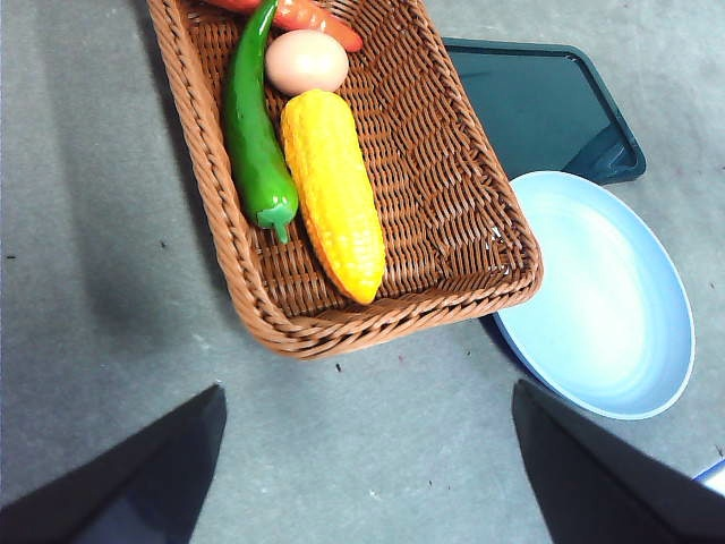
### Suppose the photo fades out column by column, beginning on the right. Is the green pepper at (253,135) gone before the middle of the picture?
A: no
B: yes
A: no

### To bring the green pepper at (253,135) within the gripper's grasp, should the gripper travel toward the camera image's right side?
A: no
B: yes
A: no

